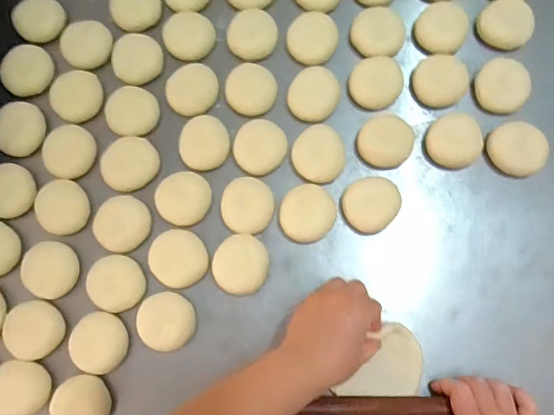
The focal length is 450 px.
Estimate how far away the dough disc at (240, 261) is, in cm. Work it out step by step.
Opposite edges: (240, 234), (240, 295)
Physical size: about 7.3 cm
Apparent size = 295 - 234 = 61 px
Depth = focal length * physical size / apparent size = 450 * 7.3 / 61 = 53.9 cm
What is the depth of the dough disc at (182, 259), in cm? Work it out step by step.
Opposite edges: (147, 259), (208, 259)
Physical size: about 7.3 cm
Apparent size = 208 - 147 = 61 px
Depth = focal length * physical size / apparent size = 450 * 7.3 / 61 = 53.9 cm
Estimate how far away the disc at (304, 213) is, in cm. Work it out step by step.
Opposite edges: (307, 183), (307, 243)
Physical size: about 7.1 cm
Apparent size = 243 - 183 = 60 px
Depth = focal length * physical size / apparent size = 450 * 7.1 / 60 = 53.2 cm
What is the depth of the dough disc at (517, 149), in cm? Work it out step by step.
Opposite edges: (485, 149), (549, 149)
Physical size: about 7.6 cm
Apparent size = 549 - 485 = 64 px
Depth = focal length * physical size / apparent size = 450 * 7.6 / 64 = 53.4 cm
